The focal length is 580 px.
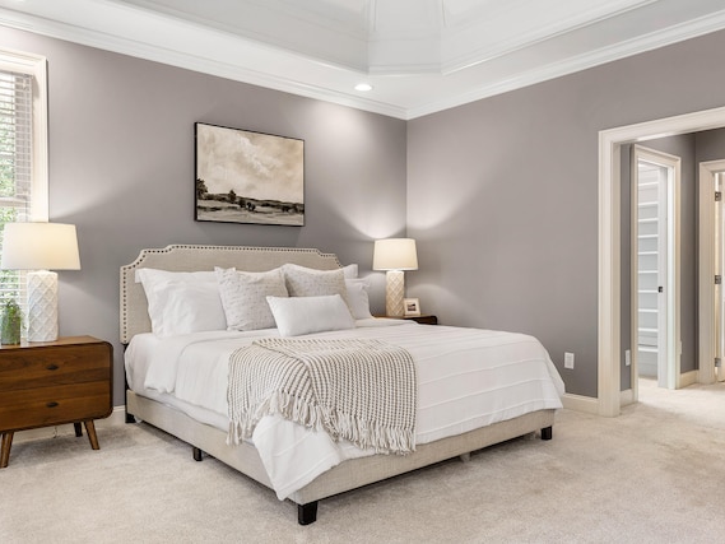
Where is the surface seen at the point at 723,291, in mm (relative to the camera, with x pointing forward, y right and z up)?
(5378, 3360, -178)

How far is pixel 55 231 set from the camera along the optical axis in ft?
10.8

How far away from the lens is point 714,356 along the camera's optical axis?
539 cm

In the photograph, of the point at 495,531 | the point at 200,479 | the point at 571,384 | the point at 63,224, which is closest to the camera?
the point at 495,531

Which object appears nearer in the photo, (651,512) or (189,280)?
(651,512)

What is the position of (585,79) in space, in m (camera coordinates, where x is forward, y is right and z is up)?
(4.26, 1.65, 1.42)

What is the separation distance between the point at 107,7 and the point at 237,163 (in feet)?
4.65

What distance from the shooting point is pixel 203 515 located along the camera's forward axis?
241cm

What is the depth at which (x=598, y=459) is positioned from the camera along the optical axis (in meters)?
3.15

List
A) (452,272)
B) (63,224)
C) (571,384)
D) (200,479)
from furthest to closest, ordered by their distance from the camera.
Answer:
(452,272), (571,384), (63,224), (200,479)

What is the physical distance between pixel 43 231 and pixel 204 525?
6.42ft

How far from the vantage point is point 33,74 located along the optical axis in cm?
360

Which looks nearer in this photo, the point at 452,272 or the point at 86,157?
the point at 86,157

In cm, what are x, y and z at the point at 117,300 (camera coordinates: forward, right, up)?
(391, -167, -19)

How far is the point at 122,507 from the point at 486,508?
1.57 m

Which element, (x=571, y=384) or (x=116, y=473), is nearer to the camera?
(x=116, y=473)

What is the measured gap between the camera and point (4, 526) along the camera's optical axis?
2301mm

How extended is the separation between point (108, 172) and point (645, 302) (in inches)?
201

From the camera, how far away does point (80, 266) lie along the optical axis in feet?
12.2

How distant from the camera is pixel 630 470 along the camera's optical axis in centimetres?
298

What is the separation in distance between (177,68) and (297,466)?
317 centimetres

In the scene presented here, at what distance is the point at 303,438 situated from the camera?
2.29 metres

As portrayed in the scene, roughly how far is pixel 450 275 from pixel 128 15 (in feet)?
10.7
